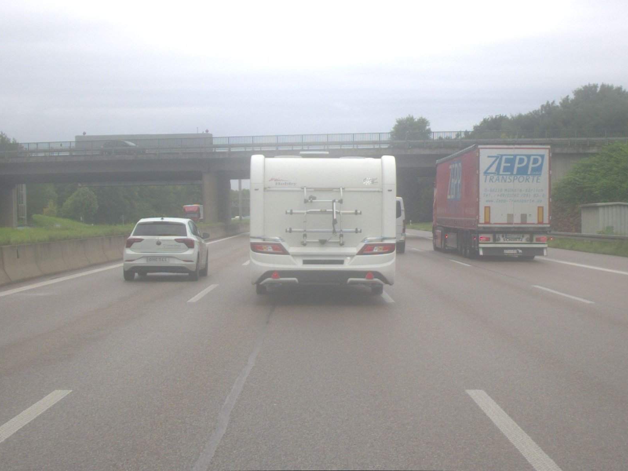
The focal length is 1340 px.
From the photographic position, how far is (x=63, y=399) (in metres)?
11.0

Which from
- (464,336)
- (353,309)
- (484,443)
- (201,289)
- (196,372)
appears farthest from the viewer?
(201,289)

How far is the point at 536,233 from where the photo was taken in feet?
148

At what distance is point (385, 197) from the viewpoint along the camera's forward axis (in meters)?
21.2

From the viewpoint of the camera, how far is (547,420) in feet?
32.6

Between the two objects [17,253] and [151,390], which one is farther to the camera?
[17,253]

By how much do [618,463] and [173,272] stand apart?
829 inches

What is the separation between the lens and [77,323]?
1858cm

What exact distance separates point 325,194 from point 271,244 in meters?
1.16

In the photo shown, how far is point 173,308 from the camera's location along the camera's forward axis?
21895 mm

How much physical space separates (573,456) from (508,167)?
36.6 m

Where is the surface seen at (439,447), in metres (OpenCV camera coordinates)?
(0.82, 1.38, 8.81)

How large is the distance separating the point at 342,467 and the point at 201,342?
8141 millimetres

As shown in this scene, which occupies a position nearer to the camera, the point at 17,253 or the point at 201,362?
the point at 201,362

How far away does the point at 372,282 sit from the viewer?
21083 millimetres

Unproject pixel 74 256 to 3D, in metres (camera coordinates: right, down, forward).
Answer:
(-6.31, 0.54, 35.52)

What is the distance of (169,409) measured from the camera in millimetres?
10468

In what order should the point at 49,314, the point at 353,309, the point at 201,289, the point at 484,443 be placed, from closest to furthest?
the point at 484,443
the point at 49,314
the point at 353,309
the point at 201,289

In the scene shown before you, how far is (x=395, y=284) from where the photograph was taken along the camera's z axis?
69.3ft

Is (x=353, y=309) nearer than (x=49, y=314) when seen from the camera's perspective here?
No

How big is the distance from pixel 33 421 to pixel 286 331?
8.05 metres

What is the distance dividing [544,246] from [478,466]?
122 ft

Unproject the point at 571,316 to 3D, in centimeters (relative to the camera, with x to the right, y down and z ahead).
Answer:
(393, 123, 2049)
